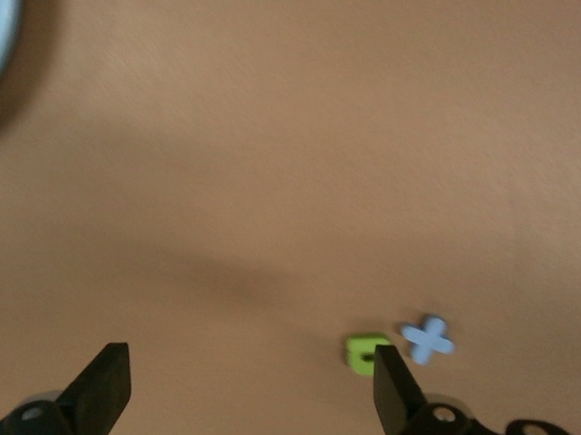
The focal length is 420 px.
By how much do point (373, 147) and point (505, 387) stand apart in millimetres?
166

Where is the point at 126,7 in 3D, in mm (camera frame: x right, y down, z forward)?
(-97, -124, 238)

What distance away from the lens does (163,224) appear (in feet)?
0.83

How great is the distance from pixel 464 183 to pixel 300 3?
13.9 cm

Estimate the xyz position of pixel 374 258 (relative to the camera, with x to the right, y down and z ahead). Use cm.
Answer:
(5.0, 2.4, 24.8)

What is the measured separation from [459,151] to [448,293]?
0.08 meters

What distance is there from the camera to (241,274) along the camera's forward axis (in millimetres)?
255

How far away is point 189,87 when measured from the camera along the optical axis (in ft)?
0.79

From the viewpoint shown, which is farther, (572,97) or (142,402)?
(142,402)

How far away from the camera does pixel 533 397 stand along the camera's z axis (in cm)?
25.3

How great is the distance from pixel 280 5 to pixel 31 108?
0.17m

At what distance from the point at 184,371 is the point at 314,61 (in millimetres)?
209

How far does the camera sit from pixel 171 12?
0.777 feet

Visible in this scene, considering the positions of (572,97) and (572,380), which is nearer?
(572,97)

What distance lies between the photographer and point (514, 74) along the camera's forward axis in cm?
22.9

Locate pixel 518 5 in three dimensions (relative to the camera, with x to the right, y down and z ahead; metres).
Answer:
(0.124, -0.115, 0.224)

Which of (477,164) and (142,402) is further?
(142,402)

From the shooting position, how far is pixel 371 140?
0.24 m

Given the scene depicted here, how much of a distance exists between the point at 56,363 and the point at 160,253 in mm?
109

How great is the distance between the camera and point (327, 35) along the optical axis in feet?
0.76

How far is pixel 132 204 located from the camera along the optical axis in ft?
0.83
